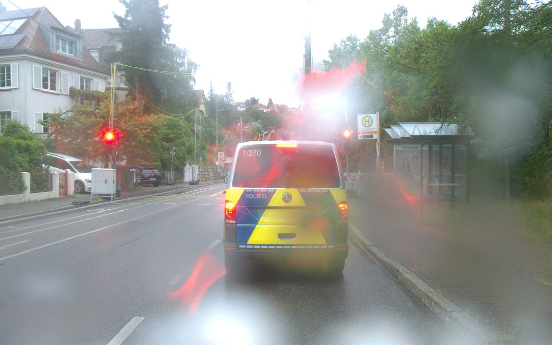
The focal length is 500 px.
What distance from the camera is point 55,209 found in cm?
1775

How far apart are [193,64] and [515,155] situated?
51624mm

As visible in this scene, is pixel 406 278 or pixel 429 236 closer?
pixel 406 278

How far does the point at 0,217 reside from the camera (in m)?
15.1

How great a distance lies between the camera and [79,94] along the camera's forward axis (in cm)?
3728

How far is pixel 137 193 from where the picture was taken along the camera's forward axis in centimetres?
2806

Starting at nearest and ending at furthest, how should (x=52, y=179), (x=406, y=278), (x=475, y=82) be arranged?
(x=406, y=278), (x=475, y=82), (x=52, y=179)

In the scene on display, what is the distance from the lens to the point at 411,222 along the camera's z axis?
13484 millimetres

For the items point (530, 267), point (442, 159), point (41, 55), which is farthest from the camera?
point (41, 55)

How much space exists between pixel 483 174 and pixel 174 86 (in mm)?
34837

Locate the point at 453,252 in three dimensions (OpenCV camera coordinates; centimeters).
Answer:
(315, 135, 893)

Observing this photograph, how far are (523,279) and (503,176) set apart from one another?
15.3 meters

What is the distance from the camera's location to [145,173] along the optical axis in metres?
36.1

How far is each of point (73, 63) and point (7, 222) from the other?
26.6 m

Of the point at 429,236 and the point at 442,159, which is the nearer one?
the point at 429,236

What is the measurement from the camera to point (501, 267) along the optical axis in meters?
7.38

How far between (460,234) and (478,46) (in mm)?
4564

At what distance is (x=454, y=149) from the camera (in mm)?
18939

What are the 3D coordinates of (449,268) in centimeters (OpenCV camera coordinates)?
(252, 132, 730)

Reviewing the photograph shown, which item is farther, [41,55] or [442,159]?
[41,55]

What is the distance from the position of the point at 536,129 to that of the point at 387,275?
14699mm

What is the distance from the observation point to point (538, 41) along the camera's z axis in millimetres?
11792

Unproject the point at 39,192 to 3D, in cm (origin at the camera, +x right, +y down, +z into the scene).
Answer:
(-984, 78, 2088)
